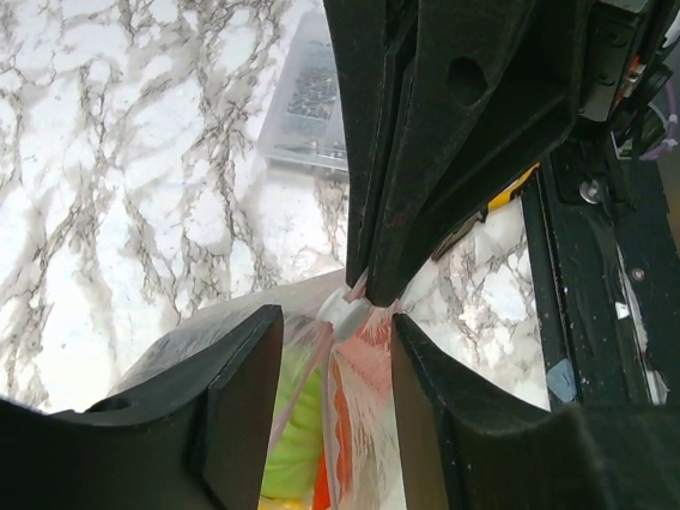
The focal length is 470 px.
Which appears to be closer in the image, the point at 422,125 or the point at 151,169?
the point at 422,125

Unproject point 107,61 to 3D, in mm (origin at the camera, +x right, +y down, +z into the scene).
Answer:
(-290, -241, 593)

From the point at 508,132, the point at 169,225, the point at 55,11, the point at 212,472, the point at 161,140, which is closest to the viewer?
the point at 212,472

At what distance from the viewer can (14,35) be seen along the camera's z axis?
61.6 centimetres

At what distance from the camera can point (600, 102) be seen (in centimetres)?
12.2

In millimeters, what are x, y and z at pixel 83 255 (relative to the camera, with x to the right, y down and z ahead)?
(-263, 1, 484)

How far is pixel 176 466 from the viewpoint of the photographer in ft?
0.20

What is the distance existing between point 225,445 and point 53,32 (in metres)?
0.71

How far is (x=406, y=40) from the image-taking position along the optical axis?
0.09m

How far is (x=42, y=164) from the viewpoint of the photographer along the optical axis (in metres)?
0.53

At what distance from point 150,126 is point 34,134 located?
0.13 m

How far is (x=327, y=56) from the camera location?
0.57 meters

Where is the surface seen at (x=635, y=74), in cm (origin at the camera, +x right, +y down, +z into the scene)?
(7.5, -4.6, 11.6)

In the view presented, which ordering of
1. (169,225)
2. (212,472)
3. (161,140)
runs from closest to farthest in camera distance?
1. (212,472)
2. (169,225)
3. (161,140)

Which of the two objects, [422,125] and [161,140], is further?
[161,140]

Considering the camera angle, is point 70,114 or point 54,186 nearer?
point 54,186

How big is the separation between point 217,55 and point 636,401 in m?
0.59

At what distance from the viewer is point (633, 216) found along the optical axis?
479 millimetres

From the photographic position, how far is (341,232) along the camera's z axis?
48.5 cm

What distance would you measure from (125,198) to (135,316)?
5.40 inches

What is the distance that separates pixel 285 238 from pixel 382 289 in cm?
35.3

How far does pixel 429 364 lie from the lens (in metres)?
0.10

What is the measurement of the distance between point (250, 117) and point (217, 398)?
51.1 centimetres
